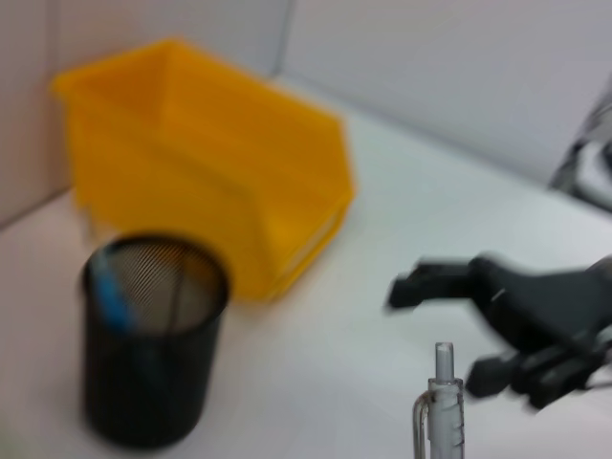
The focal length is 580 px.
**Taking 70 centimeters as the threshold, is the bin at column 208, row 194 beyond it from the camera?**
Nope

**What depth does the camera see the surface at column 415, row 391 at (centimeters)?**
Approx. 44.8 centimeters

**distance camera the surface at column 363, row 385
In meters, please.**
Approx. 0.441 meters

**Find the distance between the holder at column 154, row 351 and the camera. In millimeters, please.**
Approx. 300 millimeters

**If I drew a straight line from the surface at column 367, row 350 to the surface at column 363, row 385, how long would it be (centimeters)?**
Approx. 3.7 centimeters

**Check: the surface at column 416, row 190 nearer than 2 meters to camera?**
Yep

